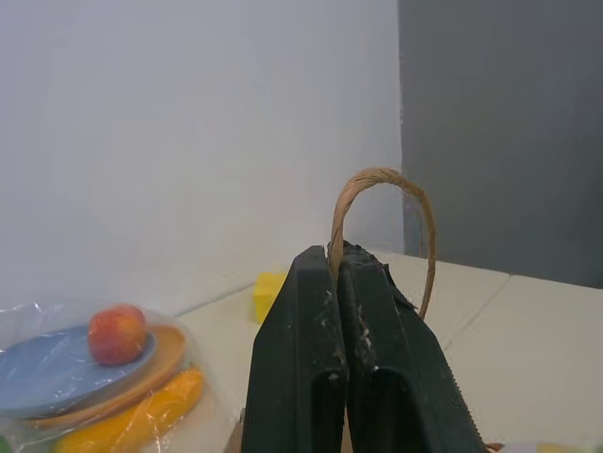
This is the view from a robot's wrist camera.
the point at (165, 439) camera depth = 36.8 cm
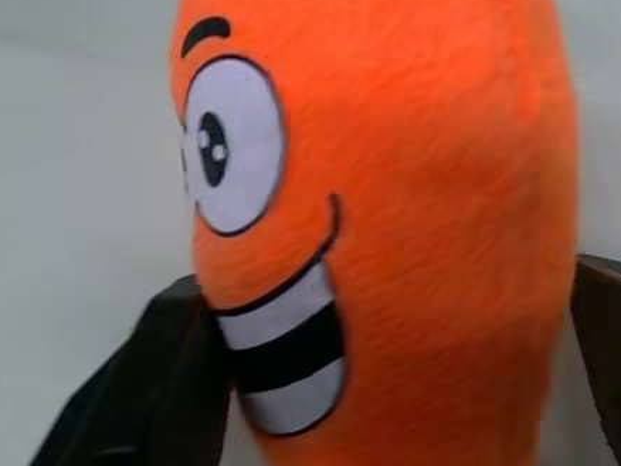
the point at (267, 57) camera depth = 7.6 cm
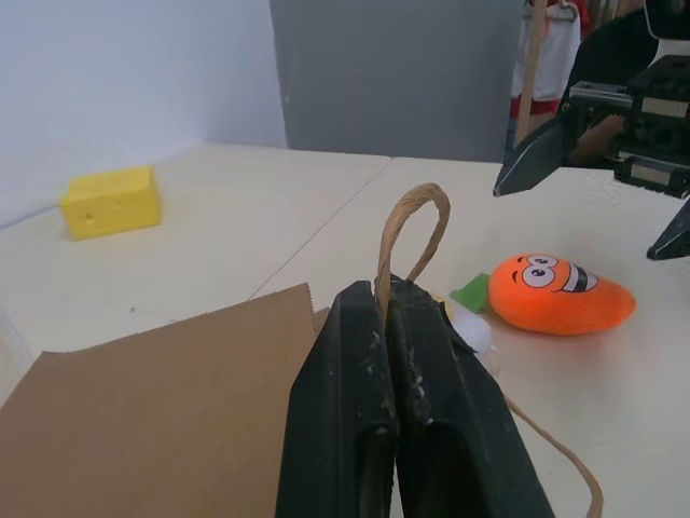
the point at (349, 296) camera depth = 7.9 cm
